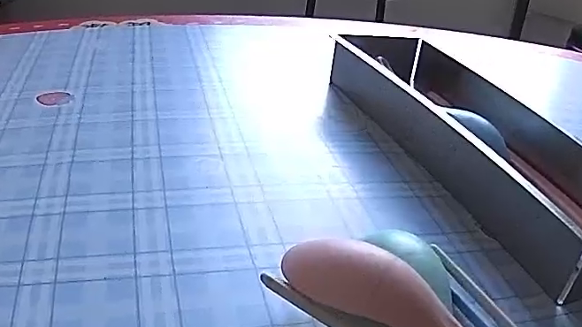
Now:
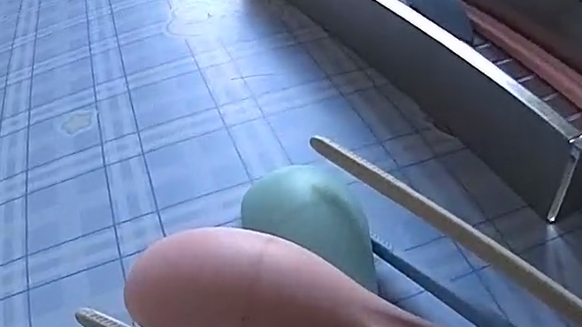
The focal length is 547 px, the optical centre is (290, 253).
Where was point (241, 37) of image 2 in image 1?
[336, 137]
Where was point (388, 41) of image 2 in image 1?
[457, 164]
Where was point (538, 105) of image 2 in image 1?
[564, 218]
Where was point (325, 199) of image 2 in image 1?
[423, 249]
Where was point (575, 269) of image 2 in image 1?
out of view
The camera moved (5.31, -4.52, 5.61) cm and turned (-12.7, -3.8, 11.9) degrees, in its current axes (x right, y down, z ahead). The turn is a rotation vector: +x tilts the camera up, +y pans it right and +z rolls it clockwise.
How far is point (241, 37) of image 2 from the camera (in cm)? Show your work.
Match in image 1: (336, 137)
Lens distortion: too large to triangulate
Depth by eye: about 26.3 cm
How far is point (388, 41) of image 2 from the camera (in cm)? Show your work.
Match in image 1: (457, 164)
Lens distortion: too large to triangulate
Depth by eye: about 21.1 cm
